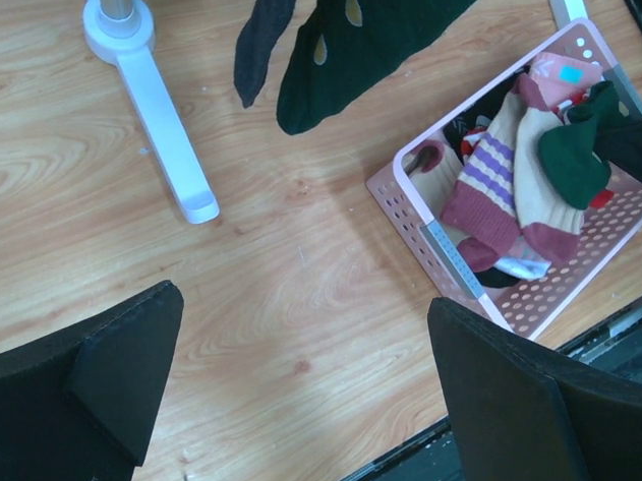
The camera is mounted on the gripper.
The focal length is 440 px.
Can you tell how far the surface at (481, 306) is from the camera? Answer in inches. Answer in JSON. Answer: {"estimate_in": 15.3}
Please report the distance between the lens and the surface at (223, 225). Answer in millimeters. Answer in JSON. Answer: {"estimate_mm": 405}
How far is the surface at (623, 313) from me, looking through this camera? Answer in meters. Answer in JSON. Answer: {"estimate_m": 0.553}
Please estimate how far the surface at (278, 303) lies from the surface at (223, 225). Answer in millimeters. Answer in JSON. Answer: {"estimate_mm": 90}
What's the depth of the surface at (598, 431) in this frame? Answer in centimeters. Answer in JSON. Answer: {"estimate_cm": 6.4}
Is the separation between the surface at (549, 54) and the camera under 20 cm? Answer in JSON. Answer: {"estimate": false}
